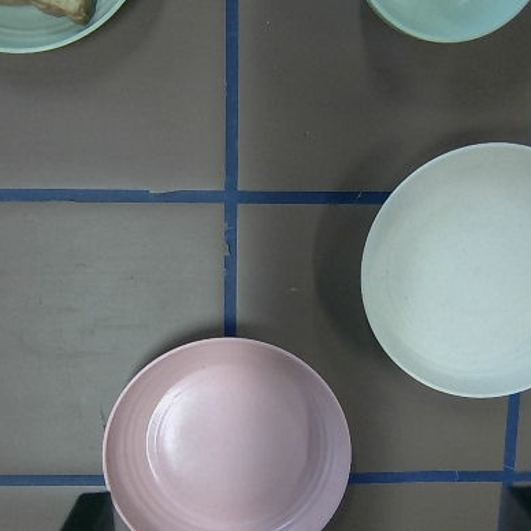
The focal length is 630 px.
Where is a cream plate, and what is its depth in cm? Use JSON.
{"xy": [487, 267], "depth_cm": 51.3}
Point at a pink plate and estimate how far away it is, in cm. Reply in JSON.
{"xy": [229, 452], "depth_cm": 53.8}
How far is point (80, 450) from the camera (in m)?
0.538
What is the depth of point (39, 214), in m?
0.500
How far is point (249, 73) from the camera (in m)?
0.487
